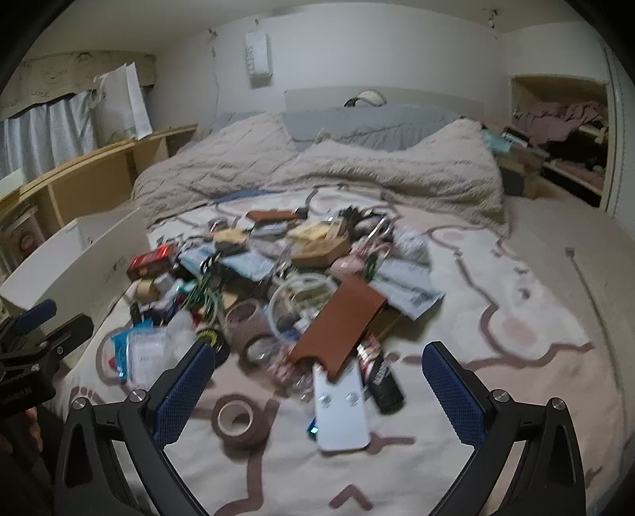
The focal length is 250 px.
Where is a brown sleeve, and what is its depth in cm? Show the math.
Location: (341, 326)
Edges: (317, 315), (357, 343)
Span in pixels = sqrt((357 - 317)^2 + (343 - 315)^2) = 49 px
Real span ≈ 4.5 cm
Depth = focal length * real span / span in pixels = 250 * 4.5 / 49 = 23.0 cm
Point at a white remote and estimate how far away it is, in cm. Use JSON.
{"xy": [341, 413], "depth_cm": 16.7}
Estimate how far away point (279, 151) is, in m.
0.818
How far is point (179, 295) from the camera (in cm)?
33.1
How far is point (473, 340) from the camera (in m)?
0.213
